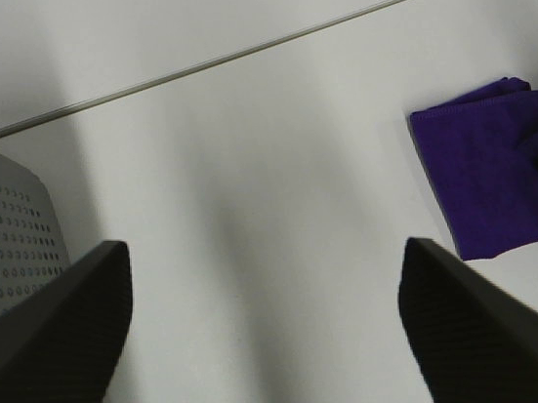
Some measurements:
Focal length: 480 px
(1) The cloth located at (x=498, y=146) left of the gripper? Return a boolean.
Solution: False
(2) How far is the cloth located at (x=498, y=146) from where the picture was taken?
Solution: About 40.1 centimeters.
